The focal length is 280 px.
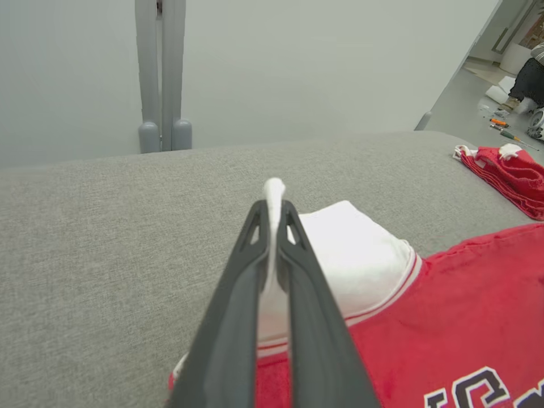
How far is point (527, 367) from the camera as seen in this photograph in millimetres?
198

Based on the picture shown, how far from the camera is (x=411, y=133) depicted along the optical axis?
0.54 meters

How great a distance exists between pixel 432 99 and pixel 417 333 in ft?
3.51

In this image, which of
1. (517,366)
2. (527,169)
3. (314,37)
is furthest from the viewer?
(314,37)

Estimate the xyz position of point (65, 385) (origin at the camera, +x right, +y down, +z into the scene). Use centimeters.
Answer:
(-10.4, 9.2, 13.4)

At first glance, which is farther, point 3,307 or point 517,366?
point 517,366

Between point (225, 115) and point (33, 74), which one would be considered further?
point (225, 115)

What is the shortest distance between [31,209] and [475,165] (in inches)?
22.65

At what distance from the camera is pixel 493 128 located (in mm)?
2293

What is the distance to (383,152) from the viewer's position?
42.5 centimetres

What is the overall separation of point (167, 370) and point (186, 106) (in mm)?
539

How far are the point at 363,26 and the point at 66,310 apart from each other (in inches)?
30.45

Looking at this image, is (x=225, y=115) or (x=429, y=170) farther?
(x=225, y=115)

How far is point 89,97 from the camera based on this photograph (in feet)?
1.56

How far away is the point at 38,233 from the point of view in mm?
189

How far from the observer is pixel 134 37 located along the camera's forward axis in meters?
0.44

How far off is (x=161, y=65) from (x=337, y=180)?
40.9 cm

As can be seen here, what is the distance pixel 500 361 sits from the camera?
0.642 ft

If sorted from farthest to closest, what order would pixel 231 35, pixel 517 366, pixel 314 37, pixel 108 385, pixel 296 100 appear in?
pixel 296 100 → pixel 314 37 → pixel 231 35 → pixel 517 366 → pixel 108 385

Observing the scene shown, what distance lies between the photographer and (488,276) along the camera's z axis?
25.0 centimetres

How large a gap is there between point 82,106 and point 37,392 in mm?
497

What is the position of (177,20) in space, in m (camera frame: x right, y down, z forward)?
(-0.165, -0.322, 0.459)

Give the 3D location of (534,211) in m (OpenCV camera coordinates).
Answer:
(0.366, 0.011, 0.377)
